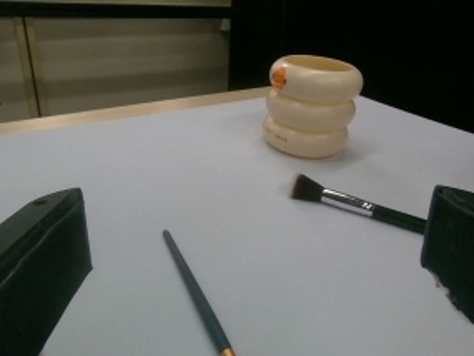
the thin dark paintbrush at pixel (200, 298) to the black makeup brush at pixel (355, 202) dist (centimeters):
17.4
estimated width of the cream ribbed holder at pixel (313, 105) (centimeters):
9.9
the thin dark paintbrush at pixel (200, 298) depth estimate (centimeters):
22.1
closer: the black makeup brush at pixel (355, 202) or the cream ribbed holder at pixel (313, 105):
black makeup brush
